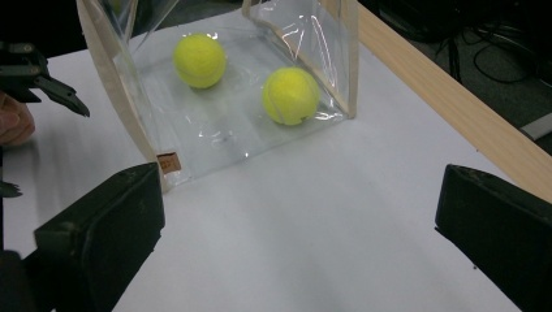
Which is further into the scene, the bag at pixel (199, 128) or the small brown label at pixel (169, 163)?
the bag
How wide should I open the fingers to get around the tennis ball at pixel (198, 53)?
approx. 6.5 cm
How far is the tennis ball at pixel (198, 53) from the bag at pixel (199, 128)?
approx. 9.1 cm
